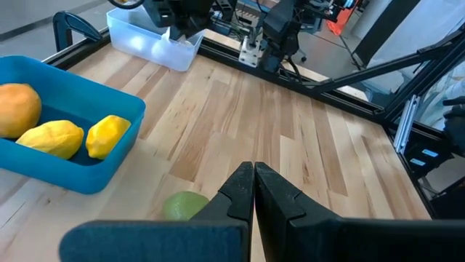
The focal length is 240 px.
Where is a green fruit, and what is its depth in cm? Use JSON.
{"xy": [183, 204], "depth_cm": 26.3}
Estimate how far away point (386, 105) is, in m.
0.65
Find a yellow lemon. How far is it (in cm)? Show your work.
Position in the image: (109, 129)
Opposite edges: (88, 155), (118, 116)
Apparent span = √((118 − 88)² + (155 − 116)²) = 49 px
Physical span ≈ 5.9 cm
Depth = focal length × physical span ÷ apparent span = 240 × 5.9 ÷ 49 = 28.9 cm
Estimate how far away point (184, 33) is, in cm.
45.7
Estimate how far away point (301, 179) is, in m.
0.41
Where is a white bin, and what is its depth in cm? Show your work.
Position in the image: (136, 33)
Opposite edges: (107, 20), (196, 51)
Apparent span = √((196 − 107)² + (51 − 20)²) = 94 px
Physical span ≈ 18.4 cm
Depth = focal length × physical span ÷ apparent span = 240 × 18.4 ÷ 94 = 47.0 cm
